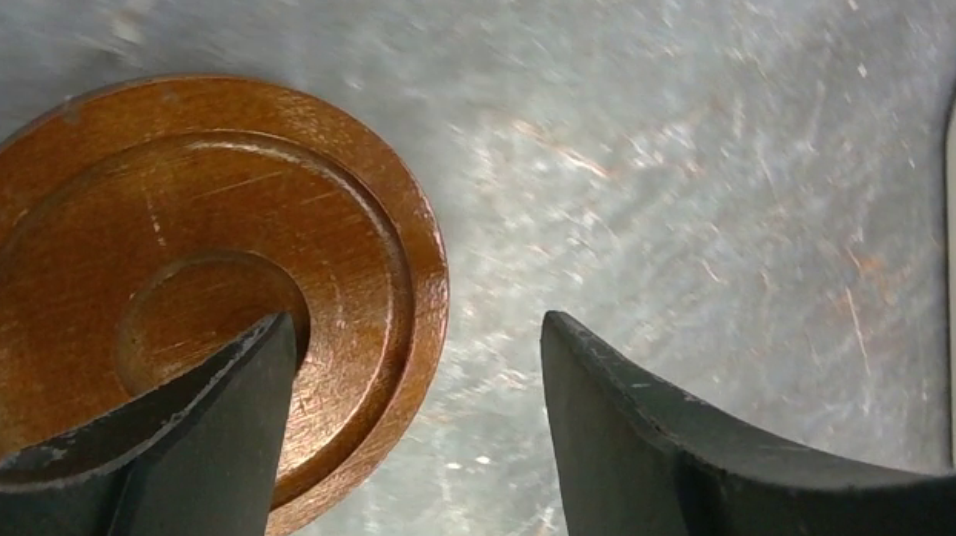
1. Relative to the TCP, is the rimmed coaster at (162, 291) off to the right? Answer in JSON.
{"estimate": false}
